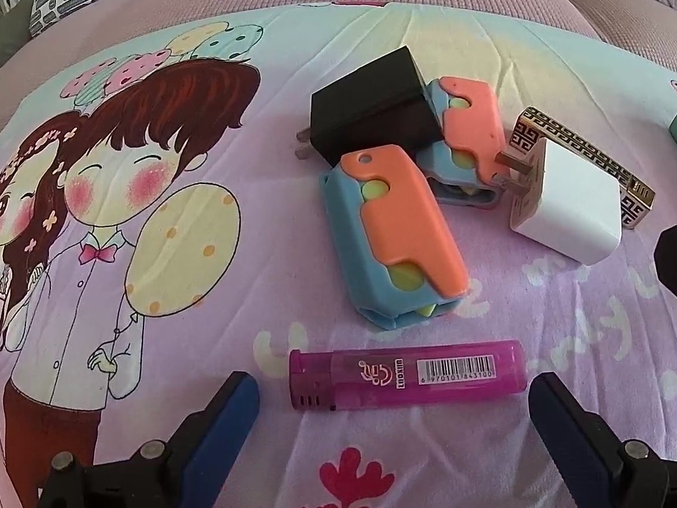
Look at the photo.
<question>width of the pink lighter (centimeters)? Number only.</question>
<answer>1.9</answer>
<question>what is distance between the white charger at 567,202 and the pink lighter at 391,377
In centimeters, please. Number only.</question>
<answer>9.0</answer>
